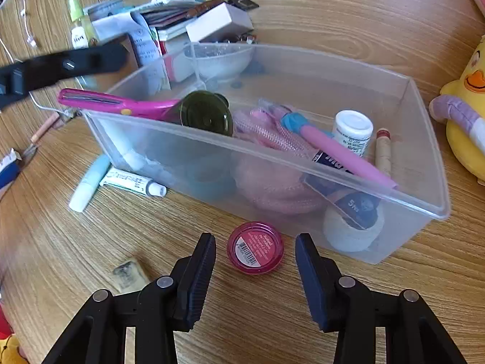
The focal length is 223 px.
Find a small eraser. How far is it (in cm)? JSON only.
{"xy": [130, 271], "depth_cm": 12.5}
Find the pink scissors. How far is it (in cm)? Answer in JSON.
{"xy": [114, 104], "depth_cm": 14.3}
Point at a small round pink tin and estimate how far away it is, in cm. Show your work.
Location: (256, 247)
Opposite edges: (226, 248), (284, 248)
Size in the image = 284 - 226 = 58 px
Physical size: about 3.5 cm
Depth = focal length * physical size / size in the image = 223 * 3.5 / 58 = 13.5 cm
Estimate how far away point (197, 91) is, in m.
0.129
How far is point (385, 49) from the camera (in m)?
0.226
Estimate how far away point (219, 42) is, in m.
0.272
